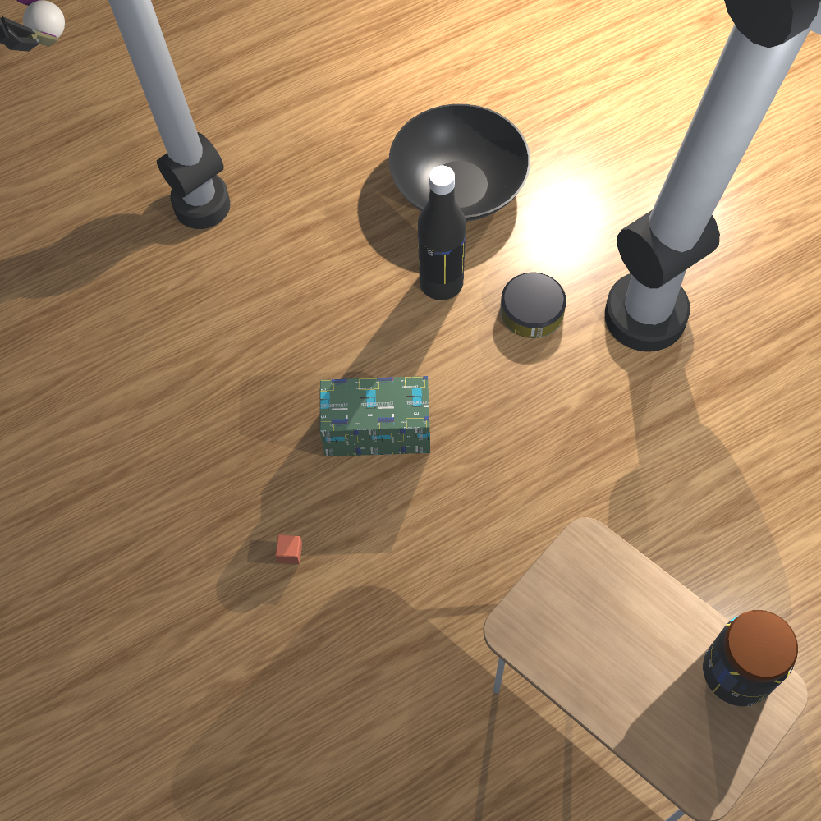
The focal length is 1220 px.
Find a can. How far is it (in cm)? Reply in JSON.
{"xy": [533, 305], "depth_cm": 158.4}
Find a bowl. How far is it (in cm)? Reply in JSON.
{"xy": [467, 149], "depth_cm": 172.9}
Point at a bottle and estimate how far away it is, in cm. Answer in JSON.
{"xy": [441, 238], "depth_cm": 150.3}
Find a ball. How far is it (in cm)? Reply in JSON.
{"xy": [44, 18], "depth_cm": 169.7}
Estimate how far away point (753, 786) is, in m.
1.34
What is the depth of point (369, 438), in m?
1.49
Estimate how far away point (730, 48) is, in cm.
111.2
